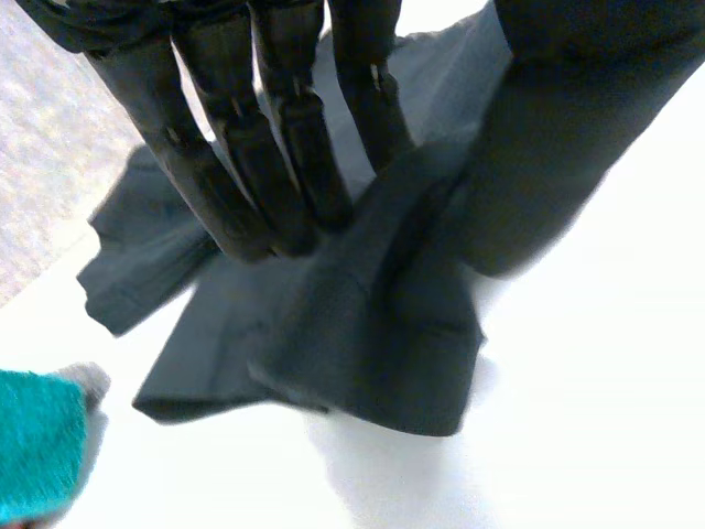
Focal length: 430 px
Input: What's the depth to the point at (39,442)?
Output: 0.21 m.
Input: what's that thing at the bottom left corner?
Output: A fuzzy teal item with a grey tip
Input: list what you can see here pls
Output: A black robot hand, a dark piece of fabric, a fuzzy teal item, a white surface and a speckled grey area.
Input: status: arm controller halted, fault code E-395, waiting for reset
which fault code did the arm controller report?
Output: The arm controller reported fault code E-395.
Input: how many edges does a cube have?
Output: A cube has 12 edges.
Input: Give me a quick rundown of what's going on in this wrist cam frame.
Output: A black robotic hand is reaching down over a dark, crumpled piece of fabric on a bright white surface. A fuzzy teal item is partly visible at the left edge. A speckled grey area shows in the upper left corner.
